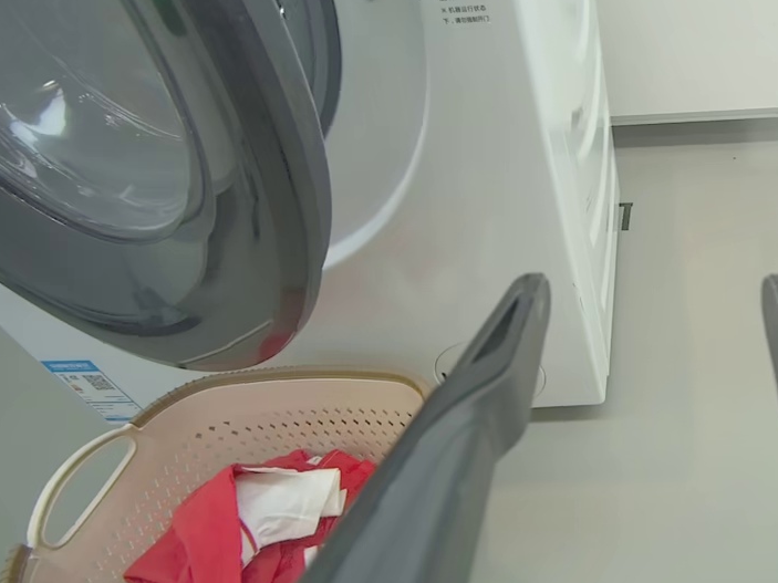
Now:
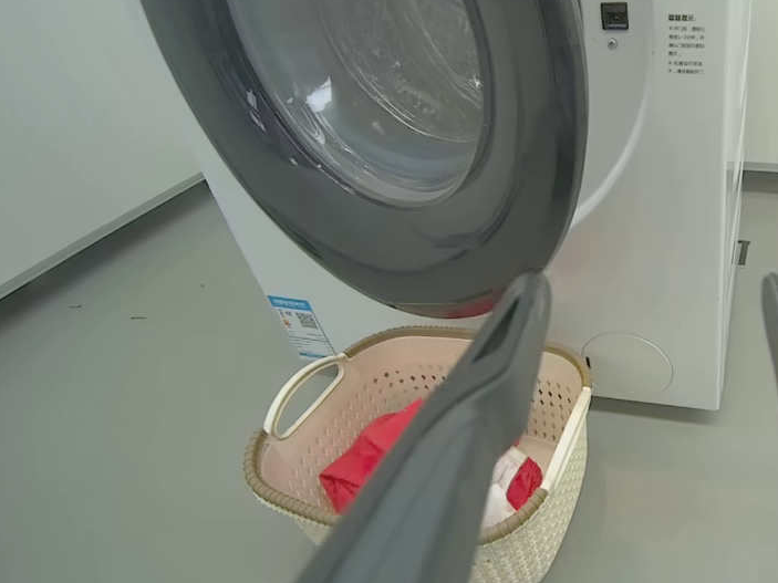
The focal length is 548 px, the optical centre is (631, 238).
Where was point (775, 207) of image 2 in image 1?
[656, 162]
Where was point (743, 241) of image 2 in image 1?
[624, 204]
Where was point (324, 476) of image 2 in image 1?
[130, 576]
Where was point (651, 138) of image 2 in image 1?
[446, 111]
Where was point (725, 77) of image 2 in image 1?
[518, 23]
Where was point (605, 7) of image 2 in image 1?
out of view
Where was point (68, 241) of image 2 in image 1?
out of view
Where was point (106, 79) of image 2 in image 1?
out of view
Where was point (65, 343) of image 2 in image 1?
out of view
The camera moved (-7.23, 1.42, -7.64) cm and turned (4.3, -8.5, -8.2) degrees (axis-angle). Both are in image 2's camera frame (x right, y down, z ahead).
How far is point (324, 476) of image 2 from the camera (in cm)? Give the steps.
Same point in image 1: (130, 576)
Lens distortion: too large to triangulate
Depth by eye ~ 51.4 cm
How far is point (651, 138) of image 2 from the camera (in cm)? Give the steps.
Same point in image 1: (446, 111)
Lens distortion: small
With the camera's turn undone = (446, 111) rotated by (-4.3, 8.5, 8.2) degrees = (551, 139)
Shift in x = 551 - 651 = -100 px
Pixels from centre = 551 - 631 = -80 px
Depth = (focal length * move right - pixels from centre * move ahead) / shift = (548 * (-7.23) - (-80) * (-7.64)) / (-100) = (-3962.04 - 611.2) / (-100) = -4573.24 / (-100) = 45.7 cm
